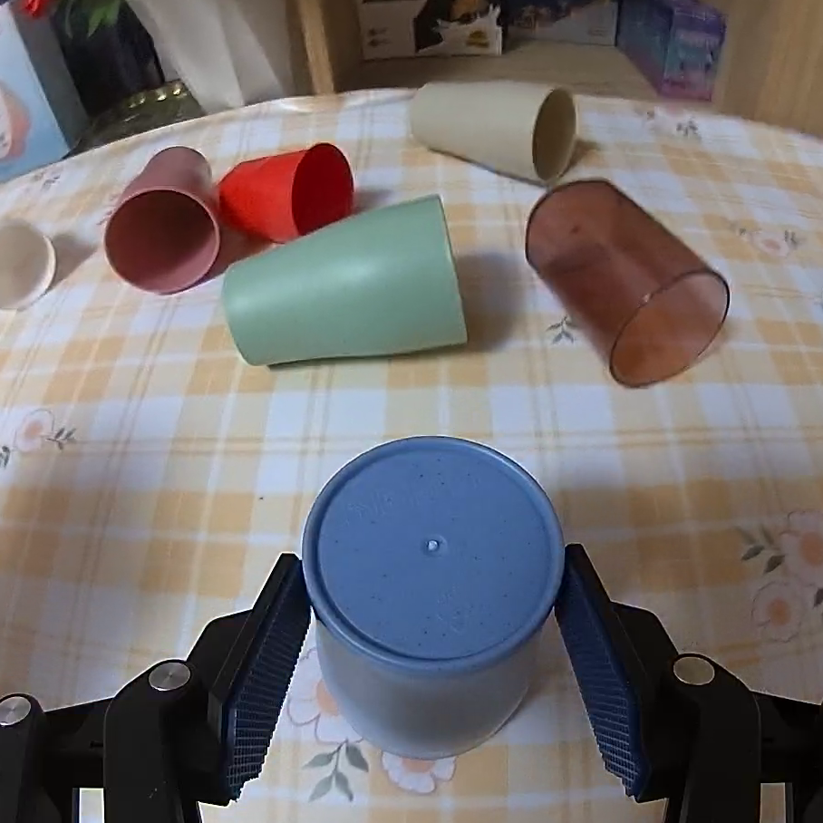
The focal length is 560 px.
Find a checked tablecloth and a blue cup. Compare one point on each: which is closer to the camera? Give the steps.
Checked tablecloth: at (75, 481), depth ≈ 24.3 cm
Blue cup: at (433, 601), depth ≈ 10.2 cm
Compare the depths: 10.2 < 24.3
Answer: blue cup
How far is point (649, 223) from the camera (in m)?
0.23
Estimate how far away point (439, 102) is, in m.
0.34
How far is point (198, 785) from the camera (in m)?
0.06
